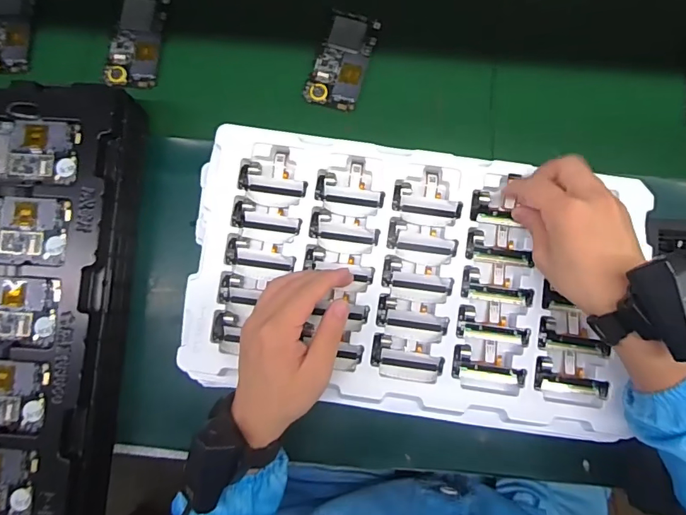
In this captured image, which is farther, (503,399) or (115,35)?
(115,35)

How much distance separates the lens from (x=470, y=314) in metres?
0.431

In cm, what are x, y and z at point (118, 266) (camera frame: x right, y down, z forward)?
(-24.3, 1.0, 50.4)

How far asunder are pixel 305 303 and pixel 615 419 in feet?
0.971

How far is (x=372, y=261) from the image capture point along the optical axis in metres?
0.434

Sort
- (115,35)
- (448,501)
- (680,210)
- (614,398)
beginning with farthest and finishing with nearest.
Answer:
(115,35), (680,210), (448,501), (614,398)

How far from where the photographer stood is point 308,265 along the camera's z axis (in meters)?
0.442

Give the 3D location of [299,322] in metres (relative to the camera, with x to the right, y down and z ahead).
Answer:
(-0.035, 0.053, 0.368)

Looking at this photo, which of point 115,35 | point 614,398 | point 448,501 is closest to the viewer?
point 614,398

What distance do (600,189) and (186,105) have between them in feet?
1.494

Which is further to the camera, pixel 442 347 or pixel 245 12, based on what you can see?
pixel 245 12

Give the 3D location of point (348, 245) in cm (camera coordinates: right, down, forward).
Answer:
(0.7, -1.2, 44.9)

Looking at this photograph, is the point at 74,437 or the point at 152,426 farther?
the point at 152,426

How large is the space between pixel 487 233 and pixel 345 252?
141 mm

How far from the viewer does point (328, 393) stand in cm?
42.4

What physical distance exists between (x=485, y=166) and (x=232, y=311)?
28.4cm

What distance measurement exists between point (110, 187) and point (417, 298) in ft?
1.116

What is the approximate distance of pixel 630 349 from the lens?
0.339m

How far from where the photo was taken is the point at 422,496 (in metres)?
0.466

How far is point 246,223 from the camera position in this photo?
0.454 m

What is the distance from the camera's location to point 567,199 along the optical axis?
1.148 ft

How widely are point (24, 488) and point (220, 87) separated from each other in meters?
0.468

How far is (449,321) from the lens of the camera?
42.5cm
